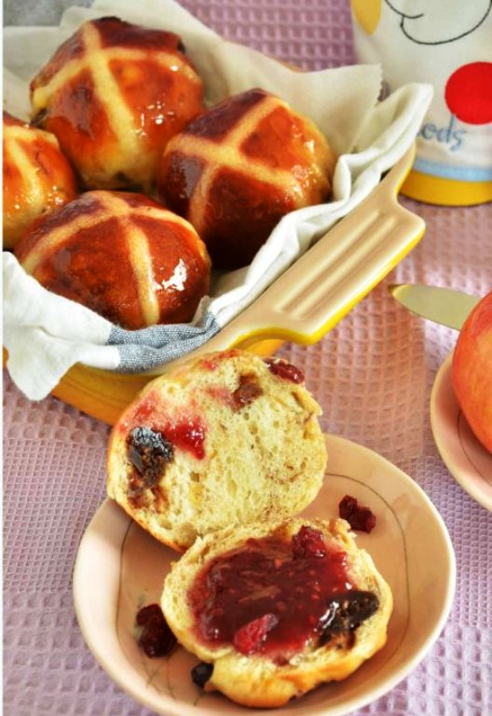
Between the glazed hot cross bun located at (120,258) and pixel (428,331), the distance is 14 cm.
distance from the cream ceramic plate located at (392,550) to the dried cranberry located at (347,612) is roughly 5 cm
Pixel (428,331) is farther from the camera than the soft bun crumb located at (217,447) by 10 cm.
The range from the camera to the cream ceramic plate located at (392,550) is 53 cm.
